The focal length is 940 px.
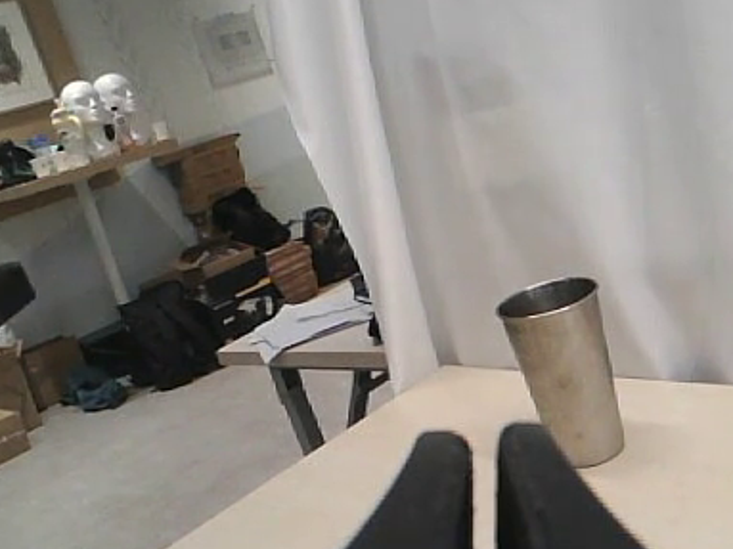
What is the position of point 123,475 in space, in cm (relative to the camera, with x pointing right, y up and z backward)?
(-87.6, -73.0, -352.7)

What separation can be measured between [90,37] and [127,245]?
1146mm

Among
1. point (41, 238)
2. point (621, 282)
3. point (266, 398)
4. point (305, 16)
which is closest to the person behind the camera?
point (621, 282)

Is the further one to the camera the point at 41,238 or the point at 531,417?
the point at 41,238

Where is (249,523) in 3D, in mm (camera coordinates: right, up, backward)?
(-109, -234, -903)

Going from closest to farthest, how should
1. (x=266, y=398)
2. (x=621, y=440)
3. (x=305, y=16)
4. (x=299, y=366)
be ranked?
(x=621, y=440), (x=305, y=16), (x=299, y=366), (x=266, y=398)

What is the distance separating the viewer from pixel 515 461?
0.102 m

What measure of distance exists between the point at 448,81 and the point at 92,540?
2.502m

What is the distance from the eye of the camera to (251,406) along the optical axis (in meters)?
3.833

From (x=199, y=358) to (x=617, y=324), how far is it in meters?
3.843

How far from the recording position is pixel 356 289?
1.669 meters

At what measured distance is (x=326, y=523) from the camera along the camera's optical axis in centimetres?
84.8

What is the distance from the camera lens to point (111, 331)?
15.431 ft

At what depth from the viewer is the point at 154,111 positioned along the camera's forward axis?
17.696 feet

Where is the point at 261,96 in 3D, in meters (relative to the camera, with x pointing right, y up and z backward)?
(-0.636, 1.084, -5.834)

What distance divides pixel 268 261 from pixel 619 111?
4.595 m

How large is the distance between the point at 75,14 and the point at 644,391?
15.943 ft

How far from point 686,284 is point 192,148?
4.787 m

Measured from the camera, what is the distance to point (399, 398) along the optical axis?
108.6 centimetres

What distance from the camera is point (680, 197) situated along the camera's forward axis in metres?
0.829

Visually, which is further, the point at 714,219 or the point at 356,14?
the point at 356,14

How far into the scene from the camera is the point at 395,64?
1.006 m
